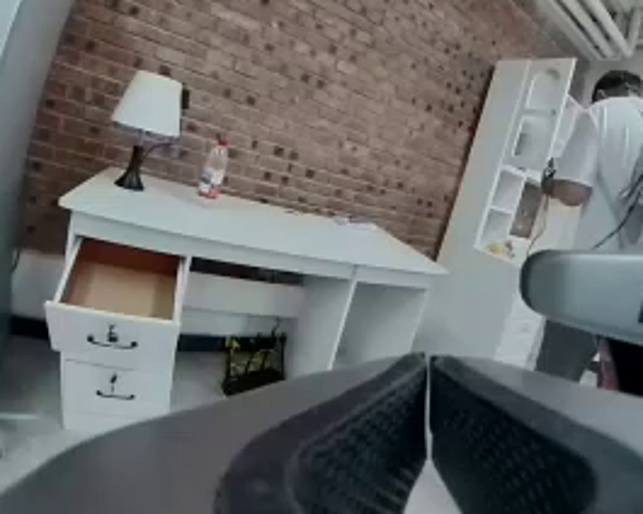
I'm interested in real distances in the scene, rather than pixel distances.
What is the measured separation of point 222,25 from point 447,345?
208.8 cm

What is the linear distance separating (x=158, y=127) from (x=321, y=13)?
36.98 inches

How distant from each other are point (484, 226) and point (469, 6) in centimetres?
137.1

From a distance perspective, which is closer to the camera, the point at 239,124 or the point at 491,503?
the point at 491,503

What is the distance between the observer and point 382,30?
159.9 cm

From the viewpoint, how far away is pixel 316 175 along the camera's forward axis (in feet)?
5.850

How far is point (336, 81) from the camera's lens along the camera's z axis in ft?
5.332

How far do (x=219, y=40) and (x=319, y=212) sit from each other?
92.4 cm

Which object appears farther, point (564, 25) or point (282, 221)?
point (564, 25)

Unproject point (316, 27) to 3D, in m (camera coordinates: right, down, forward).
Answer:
(-0.067, -1.032, 1.483)

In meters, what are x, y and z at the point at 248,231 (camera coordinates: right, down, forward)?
(-0.224, -0.075, 1.158)

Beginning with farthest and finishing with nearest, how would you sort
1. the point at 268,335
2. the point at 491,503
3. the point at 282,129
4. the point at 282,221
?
the point at 268,335, the point at 282,129, the point at 282,221, the point at 491,503

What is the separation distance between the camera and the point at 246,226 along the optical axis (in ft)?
3.993

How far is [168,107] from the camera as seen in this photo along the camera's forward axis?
1.100 metres

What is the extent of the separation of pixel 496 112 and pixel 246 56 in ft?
4.761

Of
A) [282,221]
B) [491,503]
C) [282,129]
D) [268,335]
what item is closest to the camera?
[491,503]

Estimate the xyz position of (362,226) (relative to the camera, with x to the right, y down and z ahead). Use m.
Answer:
(0.189, -0.139, 1.721)

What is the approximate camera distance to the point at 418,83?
1799mm

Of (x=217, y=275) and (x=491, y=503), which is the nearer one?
(x=491, y=503)

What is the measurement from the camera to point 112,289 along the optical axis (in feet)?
3.479

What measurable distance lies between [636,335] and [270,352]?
1.831m

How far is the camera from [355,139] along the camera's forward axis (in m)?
1.785

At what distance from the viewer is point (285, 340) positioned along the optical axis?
180.7 centimetres
